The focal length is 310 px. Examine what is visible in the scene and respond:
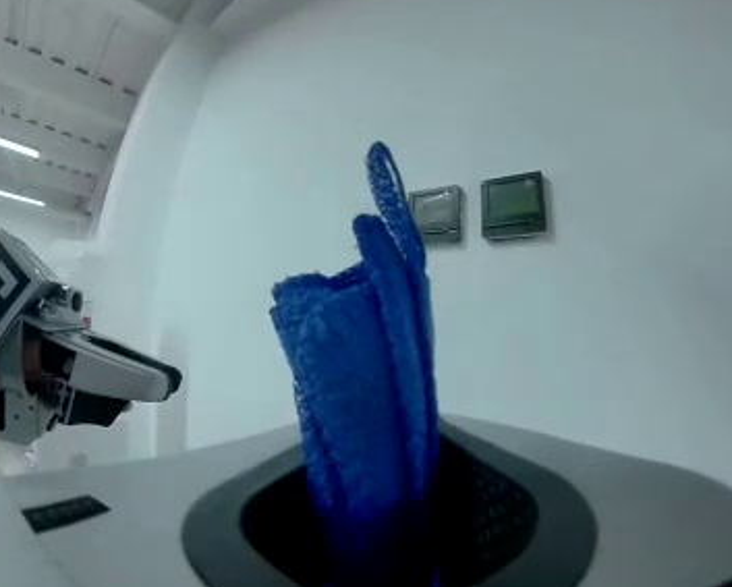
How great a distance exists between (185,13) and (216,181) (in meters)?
1.212

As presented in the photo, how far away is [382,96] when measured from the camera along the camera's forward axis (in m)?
0.573

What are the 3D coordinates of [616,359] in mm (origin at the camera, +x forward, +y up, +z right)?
(277, -79, 269)

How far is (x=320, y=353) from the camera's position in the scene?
0.250 ft

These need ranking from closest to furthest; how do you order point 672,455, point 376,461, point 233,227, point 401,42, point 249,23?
point 376,461, point 672,455, point 401,42, point 233,227, point 249,23

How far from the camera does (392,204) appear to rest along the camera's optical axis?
0.095 meters

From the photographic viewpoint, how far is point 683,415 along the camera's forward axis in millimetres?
219

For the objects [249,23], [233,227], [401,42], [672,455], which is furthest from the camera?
[249,23]

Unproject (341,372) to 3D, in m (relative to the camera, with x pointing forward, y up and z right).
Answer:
(0.075, -0.019, -0.006)

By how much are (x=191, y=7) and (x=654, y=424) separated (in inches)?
92.08

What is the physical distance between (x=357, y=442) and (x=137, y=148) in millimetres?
1672

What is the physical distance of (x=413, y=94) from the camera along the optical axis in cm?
52.0

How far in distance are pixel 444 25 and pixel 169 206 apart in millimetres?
1379

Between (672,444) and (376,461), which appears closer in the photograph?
(376,461)

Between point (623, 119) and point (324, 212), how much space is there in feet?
1.798

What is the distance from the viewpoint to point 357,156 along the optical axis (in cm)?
59.5

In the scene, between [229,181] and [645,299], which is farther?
[229,181]

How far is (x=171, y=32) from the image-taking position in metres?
1.288

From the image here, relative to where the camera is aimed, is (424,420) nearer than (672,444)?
Yes

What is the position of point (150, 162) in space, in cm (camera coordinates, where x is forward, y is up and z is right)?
(123.4, 56.7, -100.1)

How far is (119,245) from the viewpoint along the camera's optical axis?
1.189 meters

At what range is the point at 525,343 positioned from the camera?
0.352 meters

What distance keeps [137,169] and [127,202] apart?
15.6cm
